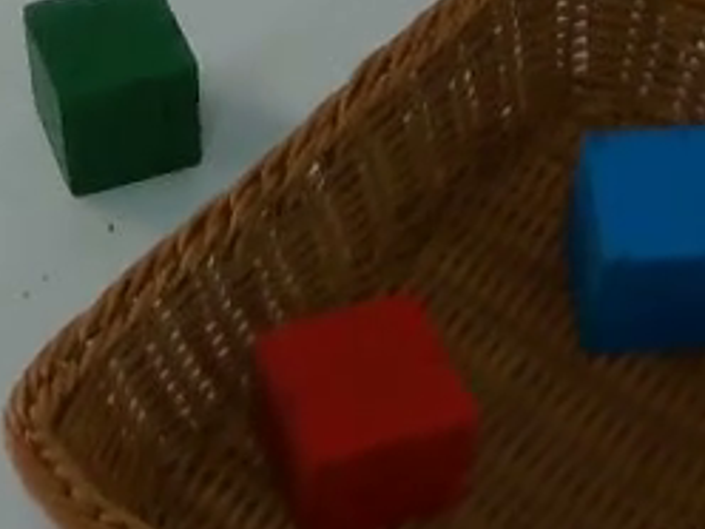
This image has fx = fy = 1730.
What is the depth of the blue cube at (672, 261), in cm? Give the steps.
Actual size ≈ 6.8 cm
Opposite edges: (665, 130), (677, 348)
Apparent size = √((677 - 665)² + (348 - 130)²) = 218 px
Depth = focal length × actual size / apparent size = 1730 × 6.8 / 218 = 54.0 cm
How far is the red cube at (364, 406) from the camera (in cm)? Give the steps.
Actual size ≈ 6.6 cm
Opposite edges: (332, 311), (404, 521)
Apparent size = √((404 - 332)² + (521 - 311)²) = 222 px
Depth = focal length × actual size / apparent size = 1730 × 6.6 / 222 = 51.4 cm
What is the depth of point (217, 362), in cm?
53.4
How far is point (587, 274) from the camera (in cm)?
53.0
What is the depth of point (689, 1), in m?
0.572
